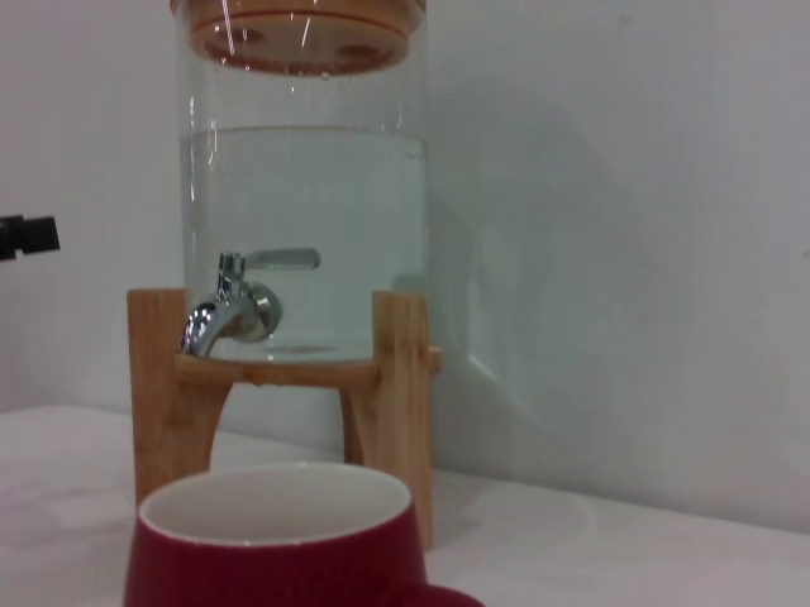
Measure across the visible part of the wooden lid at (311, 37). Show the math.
Real size: about 12.4 cm
Endpoints: (190, 37), (408, 37)
Size in pixels = 408 - 190 = 218 px
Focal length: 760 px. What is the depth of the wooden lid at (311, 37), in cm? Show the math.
Distance = focal length * real size / size in pixels = 760 * 12.4 / 218 = 43.2 cm
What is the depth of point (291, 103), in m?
0.426
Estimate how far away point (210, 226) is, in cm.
43.4
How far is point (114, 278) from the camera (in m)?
0.808
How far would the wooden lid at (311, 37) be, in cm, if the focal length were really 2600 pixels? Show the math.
Distance = focal length * real size / size in pixels = 2600 * 12.4 / 218 = 147.9 cm
